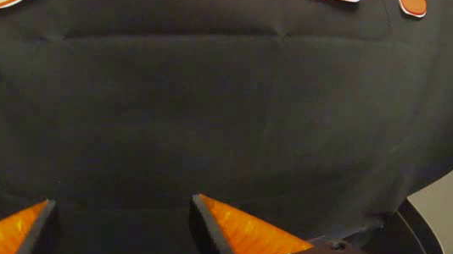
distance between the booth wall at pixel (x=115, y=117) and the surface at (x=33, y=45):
176 millimeters.
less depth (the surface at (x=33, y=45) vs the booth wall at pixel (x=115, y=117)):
The surface at (x=33, y=45).
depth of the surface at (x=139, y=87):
383 millimeters.
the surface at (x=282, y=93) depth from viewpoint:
452 millimeters.
